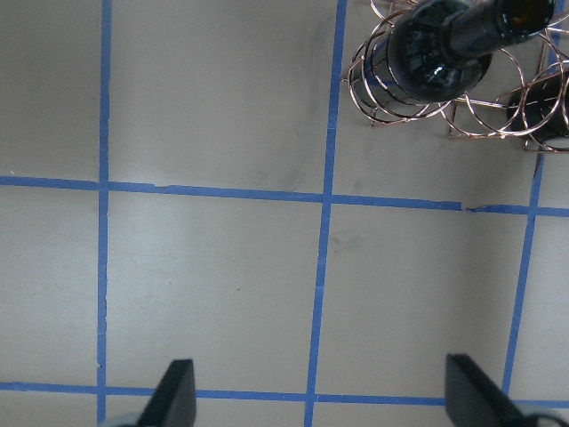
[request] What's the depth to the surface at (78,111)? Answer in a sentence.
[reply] By my estimate, the surface at (78,111) is 43.3 centimetres from the camera.
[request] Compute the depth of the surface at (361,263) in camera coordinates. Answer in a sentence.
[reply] The distance between the lens and the surface at (361,263) is 46.9 centimetres.
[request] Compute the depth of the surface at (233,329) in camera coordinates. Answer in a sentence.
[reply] In this image, the depth of the surface at (233,329) is roughly 47.4 centimetres.
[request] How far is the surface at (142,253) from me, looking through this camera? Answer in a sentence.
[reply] The scene depth at the surface at (142,253) is 45.7 centimetres.
